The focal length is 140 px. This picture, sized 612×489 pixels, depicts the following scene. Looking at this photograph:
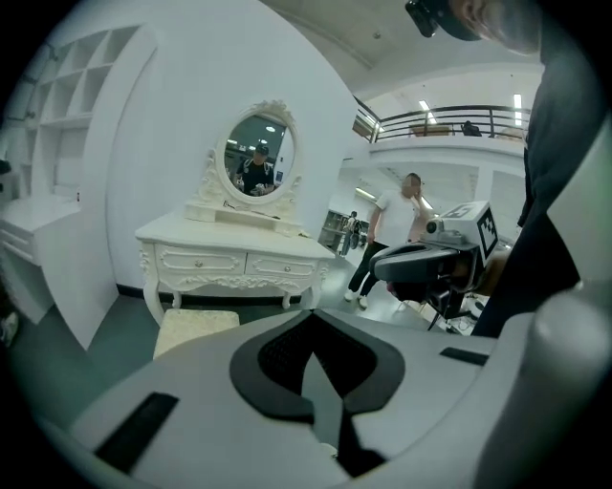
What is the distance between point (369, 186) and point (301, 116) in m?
4.372

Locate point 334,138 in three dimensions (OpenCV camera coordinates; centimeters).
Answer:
(21.8, -83.6, 99.8)

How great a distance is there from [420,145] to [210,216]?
3.139 metres

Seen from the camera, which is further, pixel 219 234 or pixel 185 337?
pixel 219 234

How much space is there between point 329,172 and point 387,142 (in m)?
2.469

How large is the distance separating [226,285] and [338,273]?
2219mm

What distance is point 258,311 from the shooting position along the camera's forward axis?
3.893ft

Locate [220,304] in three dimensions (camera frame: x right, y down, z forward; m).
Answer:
(-0.742, 0.526, 1.077)

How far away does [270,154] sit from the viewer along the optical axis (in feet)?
2.856

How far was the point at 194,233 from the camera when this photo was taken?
1.803 feet

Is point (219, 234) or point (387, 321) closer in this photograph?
point (219, 234)

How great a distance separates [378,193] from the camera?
4623 millimetres

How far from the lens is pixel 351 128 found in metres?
1.025

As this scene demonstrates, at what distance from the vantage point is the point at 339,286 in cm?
215.8

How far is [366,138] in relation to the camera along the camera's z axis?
9.194 feet

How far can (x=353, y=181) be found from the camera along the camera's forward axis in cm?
417.1

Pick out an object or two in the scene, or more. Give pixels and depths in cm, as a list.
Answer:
- stool (194, 329): 45.2 cm

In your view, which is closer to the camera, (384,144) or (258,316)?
(258,316)
